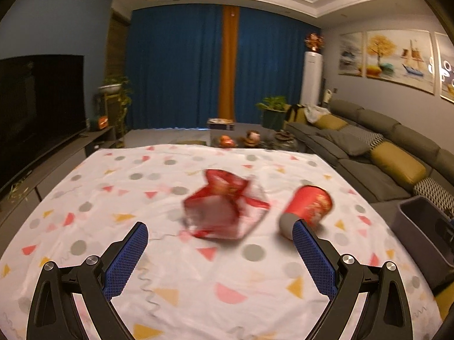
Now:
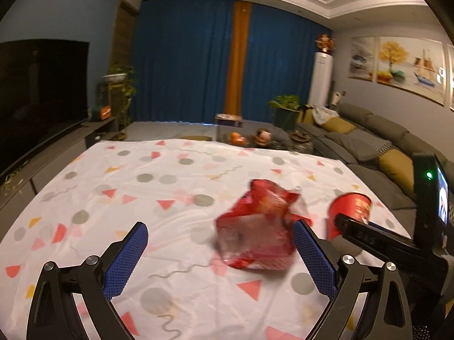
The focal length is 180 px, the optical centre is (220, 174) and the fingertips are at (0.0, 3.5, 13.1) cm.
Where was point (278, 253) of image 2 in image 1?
[231, 226]
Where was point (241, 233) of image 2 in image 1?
[202, 211]
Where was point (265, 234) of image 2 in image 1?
[220, 211]
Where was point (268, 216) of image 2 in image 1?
[223, 198]
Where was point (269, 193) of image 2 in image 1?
[220, 179]
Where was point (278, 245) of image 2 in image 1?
[231, 220]
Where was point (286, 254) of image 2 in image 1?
[236, 227]
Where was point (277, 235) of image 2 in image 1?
[230, 212]
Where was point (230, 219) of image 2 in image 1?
[193, 201]
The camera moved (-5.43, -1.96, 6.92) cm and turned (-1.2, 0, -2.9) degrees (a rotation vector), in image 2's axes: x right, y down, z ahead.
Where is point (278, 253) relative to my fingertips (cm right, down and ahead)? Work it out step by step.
Match in image 1: (231, 226)
Lens distortion: too large to triangulate
Depth ≈ 16.1 cm
Right of the camera ≈ 5.9 cm
Down from the camera ≈ 8.1 cm
Offset = (right, down, depth) − fingertips = (5.9, 8.1, 16.1) − (0.0, 3.5, 13.1) = (5.9, 4.6, 3.0) cm
Between the fingers? no
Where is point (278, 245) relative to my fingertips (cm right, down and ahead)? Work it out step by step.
Match in image 1: (231, 220)
Lens distortion: too large to triangulate
Depth ≈ 16.3 cm
Right of the camera ≈ 5.9 cm
Down from the camera ≈ 7.2 cm
Offset = (right, down, depth) − fingertips = (5.9, 7.2, 16.3) − (0.0, 3.5, 13.1) = (5.9, 3.7, 3.2) cm
Between the fingers? no
